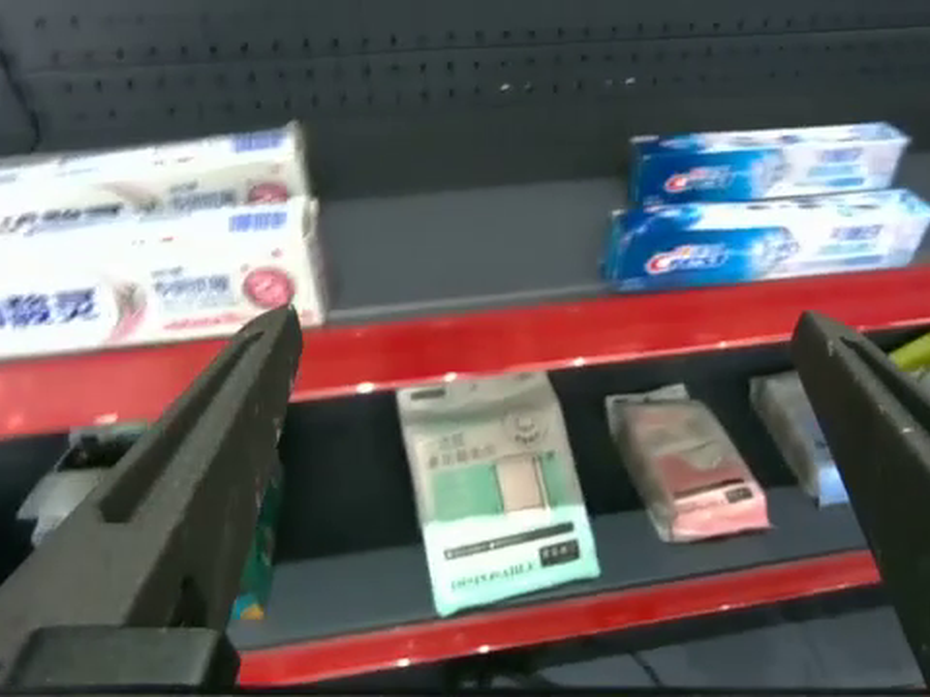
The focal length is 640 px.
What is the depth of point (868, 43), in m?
0.61
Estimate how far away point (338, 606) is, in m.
0.64
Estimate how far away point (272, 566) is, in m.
0.66
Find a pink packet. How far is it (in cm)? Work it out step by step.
Pixel: (686, 465)
Endpoints: (653, 391), (720, 535)
Size in the image = sqrt((720 - 653)^2 + (535 - 391)^2) = 159 px
Physical size ≈ 19.6 cm
Distance from the camera = focal length * physical size / size in the image = 640 * 19.6 / 159 = 78.9 cm
